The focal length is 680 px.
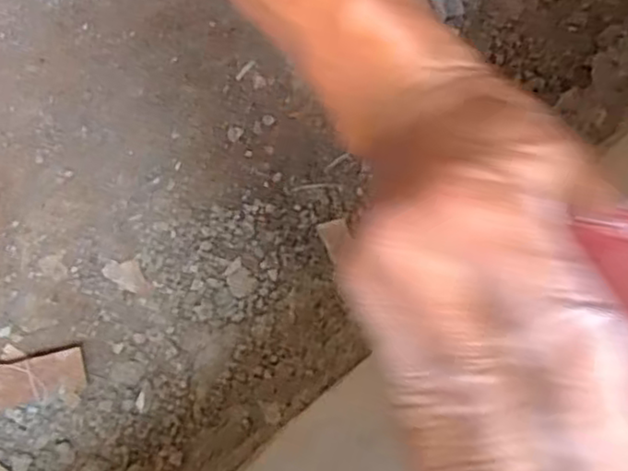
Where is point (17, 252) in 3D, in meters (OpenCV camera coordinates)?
(-0.312, 0.018, 0.678)

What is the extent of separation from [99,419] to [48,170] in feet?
0.879

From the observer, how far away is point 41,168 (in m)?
0.698

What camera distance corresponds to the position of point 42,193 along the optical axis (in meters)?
0.693

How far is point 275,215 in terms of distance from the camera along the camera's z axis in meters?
0.746

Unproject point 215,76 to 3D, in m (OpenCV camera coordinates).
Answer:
(-0.114, -0.182, 0.770)

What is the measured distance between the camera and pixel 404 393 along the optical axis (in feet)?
0.744

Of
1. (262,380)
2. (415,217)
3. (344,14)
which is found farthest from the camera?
(262,380)

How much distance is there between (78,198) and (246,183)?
18.3cm

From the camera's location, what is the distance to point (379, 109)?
0.279m

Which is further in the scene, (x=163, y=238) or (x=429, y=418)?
(x=163, y=238)

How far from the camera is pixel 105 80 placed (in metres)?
0.744

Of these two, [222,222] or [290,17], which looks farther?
[222,222]

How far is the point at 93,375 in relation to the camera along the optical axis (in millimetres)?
671

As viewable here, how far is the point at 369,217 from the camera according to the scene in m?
0.225

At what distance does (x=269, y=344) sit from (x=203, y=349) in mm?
69

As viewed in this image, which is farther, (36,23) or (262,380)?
(36,23)

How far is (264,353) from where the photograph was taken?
67.4cm

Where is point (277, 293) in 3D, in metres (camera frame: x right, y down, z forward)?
(-0.040, 0.059, 0.707)

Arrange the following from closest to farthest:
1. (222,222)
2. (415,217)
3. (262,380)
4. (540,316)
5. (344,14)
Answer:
(540,316) < (415,217) < (344,14) < (262,380) < (222,222)

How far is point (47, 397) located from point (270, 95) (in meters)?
0.403

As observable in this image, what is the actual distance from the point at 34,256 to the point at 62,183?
0.084 meters

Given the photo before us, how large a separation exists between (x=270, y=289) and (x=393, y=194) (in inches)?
19.57
